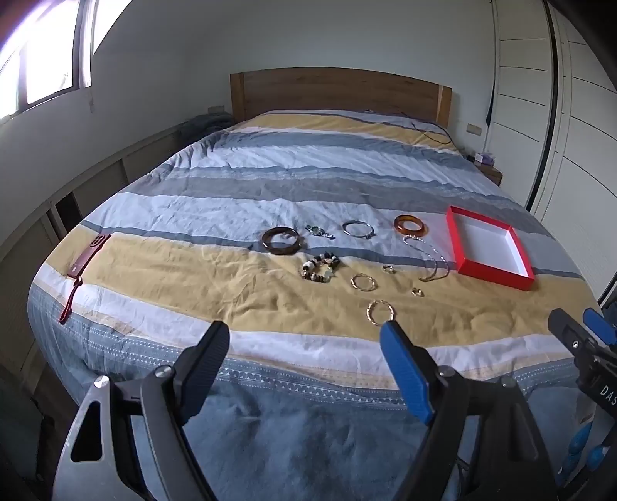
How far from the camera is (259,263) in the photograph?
15.95 inches

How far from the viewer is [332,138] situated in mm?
1138

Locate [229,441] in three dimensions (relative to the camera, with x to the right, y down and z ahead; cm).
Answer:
(-7.7, 18.6, 18.0)

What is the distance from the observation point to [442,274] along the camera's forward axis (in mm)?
391

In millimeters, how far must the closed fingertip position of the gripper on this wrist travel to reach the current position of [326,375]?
157

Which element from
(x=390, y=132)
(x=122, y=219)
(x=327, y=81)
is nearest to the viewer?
(x=122, y=219)

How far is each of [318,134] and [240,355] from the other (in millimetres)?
1259

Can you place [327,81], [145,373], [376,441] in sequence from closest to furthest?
[376,441] → [145,373] → [327,81]

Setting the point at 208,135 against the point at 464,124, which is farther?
the point at 464,124

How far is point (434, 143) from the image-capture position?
126.6 centimetres

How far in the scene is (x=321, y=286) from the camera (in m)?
0.36

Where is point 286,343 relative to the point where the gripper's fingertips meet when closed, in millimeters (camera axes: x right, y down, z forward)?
(-24, 73, 160)

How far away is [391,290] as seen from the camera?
36.4 cm

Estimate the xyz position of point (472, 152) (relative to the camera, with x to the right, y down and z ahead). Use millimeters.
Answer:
(1545, -996, 1620)

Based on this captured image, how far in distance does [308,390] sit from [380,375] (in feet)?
0.29

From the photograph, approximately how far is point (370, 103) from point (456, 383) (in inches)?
79.21

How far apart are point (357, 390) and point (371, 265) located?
0.737ft

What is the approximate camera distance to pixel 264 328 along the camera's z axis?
12.14 inches

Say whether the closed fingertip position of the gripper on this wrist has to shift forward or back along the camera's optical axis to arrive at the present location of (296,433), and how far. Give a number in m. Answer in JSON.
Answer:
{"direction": "forward", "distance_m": 0.064}

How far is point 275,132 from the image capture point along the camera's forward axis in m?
1.25

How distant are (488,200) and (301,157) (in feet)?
2.43

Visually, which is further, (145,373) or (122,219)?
(122,219)

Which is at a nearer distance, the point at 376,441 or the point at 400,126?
the point at 376,441

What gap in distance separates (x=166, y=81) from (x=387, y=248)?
2.06m

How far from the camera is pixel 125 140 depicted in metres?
1.09

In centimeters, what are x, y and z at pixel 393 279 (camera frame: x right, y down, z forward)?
(14.8, 3.3, 38.1)

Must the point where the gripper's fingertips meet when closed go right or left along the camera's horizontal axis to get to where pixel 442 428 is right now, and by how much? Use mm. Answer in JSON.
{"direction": "right", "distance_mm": 39}
